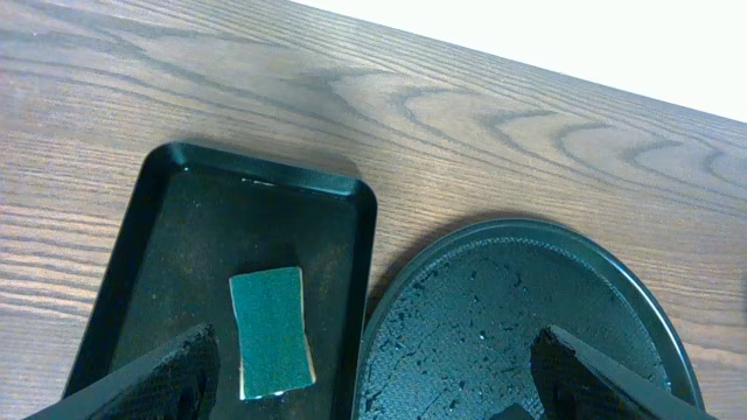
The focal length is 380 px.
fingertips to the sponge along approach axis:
0.146 meters
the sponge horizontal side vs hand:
left
